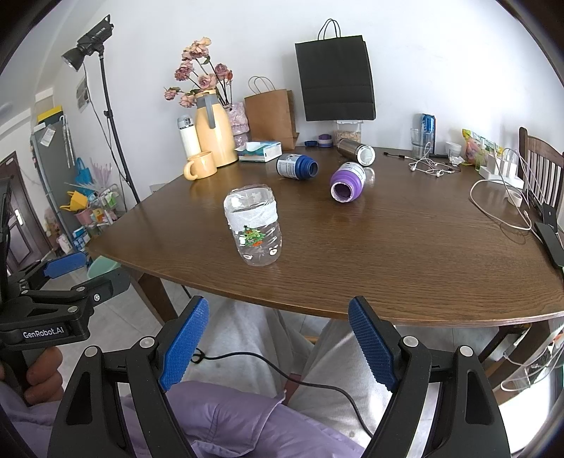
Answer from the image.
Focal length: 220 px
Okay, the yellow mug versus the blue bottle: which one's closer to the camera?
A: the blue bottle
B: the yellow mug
A: the blue bottle
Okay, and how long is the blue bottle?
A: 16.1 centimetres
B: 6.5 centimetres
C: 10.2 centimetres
C: 10.2 centimetres
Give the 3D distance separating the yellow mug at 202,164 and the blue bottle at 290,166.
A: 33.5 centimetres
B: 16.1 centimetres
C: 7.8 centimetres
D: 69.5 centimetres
A: 33.5 centimetres
